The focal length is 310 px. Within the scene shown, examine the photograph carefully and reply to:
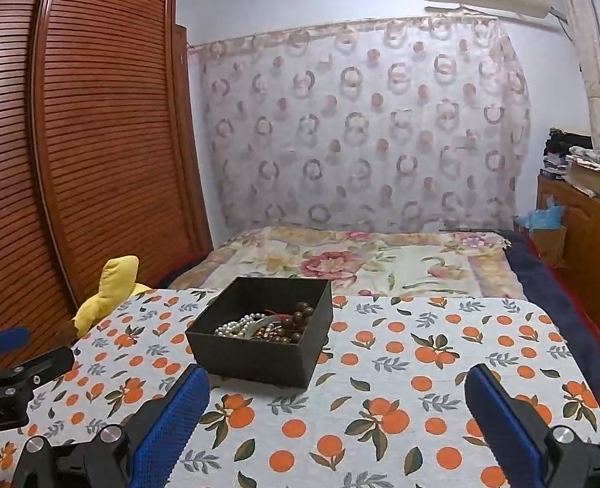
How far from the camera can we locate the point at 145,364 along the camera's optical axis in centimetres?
34.5

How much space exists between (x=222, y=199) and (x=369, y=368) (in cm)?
231.8

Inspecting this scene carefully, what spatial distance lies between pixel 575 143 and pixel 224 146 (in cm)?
249.2

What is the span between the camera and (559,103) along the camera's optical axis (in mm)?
1489

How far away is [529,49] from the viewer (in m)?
1.434

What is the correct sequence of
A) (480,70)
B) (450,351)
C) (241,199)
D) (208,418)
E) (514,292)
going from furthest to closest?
(241,199)
(480,70)
(514,292)
(450,351)
(208,418)

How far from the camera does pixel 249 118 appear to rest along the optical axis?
2177 mm

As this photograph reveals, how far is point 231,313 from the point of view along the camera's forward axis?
1.292ft

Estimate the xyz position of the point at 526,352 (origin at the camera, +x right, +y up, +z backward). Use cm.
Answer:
(25.0, -11.6, -26.7)

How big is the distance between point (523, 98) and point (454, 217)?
1040 mm

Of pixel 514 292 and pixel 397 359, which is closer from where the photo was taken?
pixel 397 359

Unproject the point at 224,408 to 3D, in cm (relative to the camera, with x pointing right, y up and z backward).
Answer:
(-7.8, -15.7, -27.0)

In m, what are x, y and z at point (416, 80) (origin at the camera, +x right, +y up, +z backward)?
(0.731, 1.117, -1.796)

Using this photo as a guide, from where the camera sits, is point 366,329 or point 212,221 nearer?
point 366,329

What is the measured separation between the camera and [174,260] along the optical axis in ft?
4.351

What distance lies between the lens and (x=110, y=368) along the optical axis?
34.0 cm

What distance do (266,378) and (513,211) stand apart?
221.3 cm

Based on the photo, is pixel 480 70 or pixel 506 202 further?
pixel 506 202

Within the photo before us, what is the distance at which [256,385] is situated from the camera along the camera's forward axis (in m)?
0.298

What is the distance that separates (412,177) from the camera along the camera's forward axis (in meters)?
2.025

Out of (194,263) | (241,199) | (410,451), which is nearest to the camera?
(410,451)

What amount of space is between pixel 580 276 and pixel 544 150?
3.273ft

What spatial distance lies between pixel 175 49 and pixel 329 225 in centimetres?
159.0
